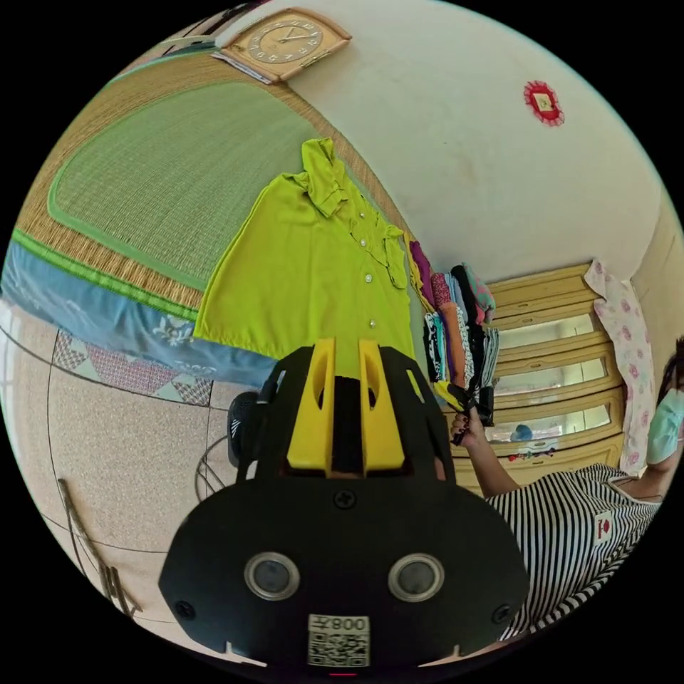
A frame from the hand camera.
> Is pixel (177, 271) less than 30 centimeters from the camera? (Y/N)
Y
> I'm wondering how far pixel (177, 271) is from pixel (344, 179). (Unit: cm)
62.0 centimeters
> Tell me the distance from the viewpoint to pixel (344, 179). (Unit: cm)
52.7 centimeters
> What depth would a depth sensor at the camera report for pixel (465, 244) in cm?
117.9 centimeters
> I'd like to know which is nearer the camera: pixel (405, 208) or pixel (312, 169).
Pixel (312, 169)
